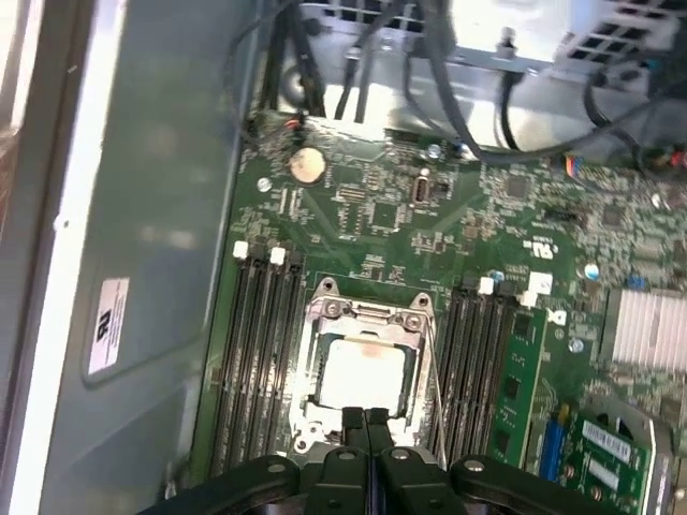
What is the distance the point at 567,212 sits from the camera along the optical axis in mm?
246

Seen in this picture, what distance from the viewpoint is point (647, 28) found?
217mm

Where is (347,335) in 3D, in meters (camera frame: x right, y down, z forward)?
(0.004, 0.041, 0.240)

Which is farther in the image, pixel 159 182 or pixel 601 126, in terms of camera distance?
pixel 601 126

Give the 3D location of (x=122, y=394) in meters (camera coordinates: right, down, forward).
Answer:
(-0.081, 0.049, 0.156)

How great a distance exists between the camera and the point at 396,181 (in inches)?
9.78

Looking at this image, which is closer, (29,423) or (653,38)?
(29,423)

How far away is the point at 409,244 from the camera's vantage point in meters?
0.25

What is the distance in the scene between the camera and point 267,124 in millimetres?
249

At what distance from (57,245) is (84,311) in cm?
3.1

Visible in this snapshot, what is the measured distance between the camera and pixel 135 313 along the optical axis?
15.5 centimetres

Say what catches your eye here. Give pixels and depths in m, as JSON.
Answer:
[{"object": "cpu cover", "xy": [370, 313], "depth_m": 0.241}, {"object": "locking lever", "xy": [440, 416], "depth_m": 0.244}]

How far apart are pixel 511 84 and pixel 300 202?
14.6 centimetres

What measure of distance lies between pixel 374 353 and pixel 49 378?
166 millimetres

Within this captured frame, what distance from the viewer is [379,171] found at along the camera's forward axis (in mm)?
249

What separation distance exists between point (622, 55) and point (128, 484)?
33.7 centimetres

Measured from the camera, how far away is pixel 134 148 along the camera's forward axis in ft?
0.44

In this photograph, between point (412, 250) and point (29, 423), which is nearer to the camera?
point (29, 423)
